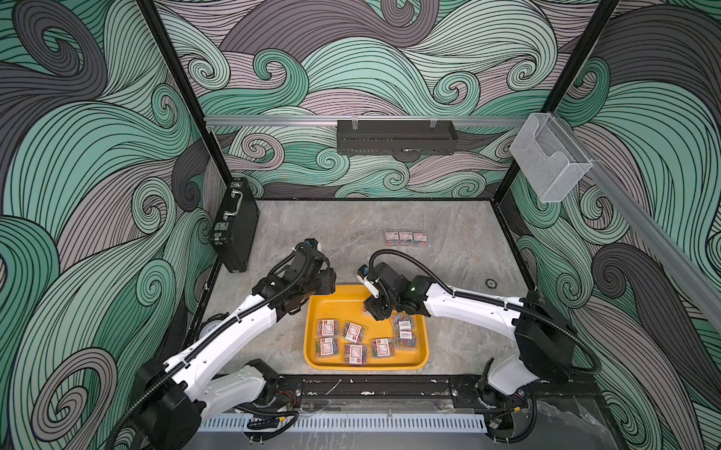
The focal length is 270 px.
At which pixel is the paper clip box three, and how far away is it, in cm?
(406, 238), 107.4 cm
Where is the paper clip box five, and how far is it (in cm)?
(352, 332), 83.1 cm
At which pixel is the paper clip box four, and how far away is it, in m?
(327, 328), 0.840 m
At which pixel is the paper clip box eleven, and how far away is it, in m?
(391, 237), 1.067 m
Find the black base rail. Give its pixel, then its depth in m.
(295, 393), 0.739 m
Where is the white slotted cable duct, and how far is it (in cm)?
(367, 423), 70.6 cm
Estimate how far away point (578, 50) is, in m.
0.795
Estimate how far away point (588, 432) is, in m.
0.692
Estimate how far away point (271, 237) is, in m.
1.109
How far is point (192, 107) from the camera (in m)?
0.914
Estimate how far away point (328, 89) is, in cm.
91.1
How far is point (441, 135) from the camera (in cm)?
96.1
